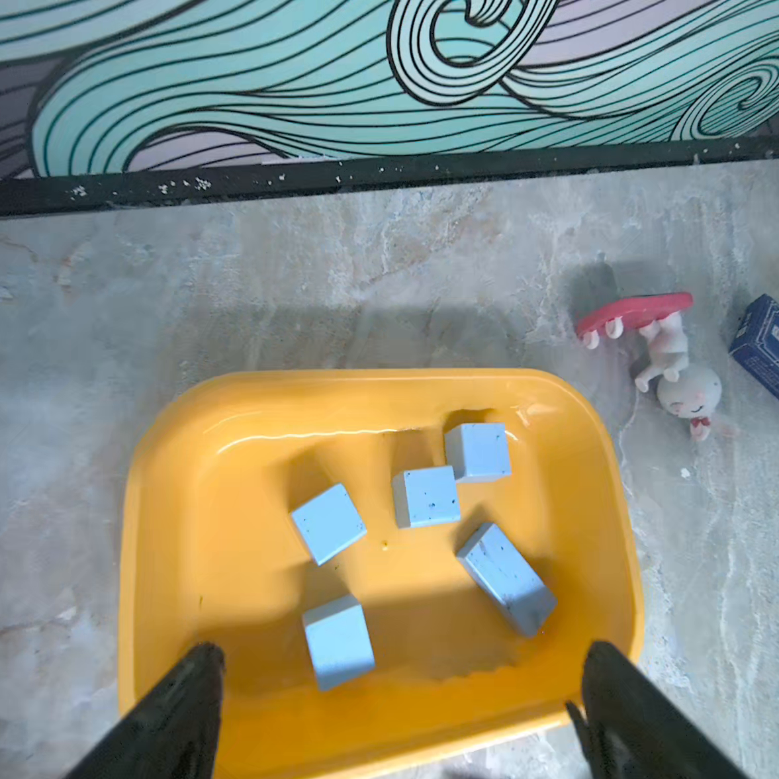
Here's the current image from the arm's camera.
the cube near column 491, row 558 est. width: 3.0 centimeters.
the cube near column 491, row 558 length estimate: 6.5 centimeters.
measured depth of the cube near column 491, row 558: 26.8 centimeters.
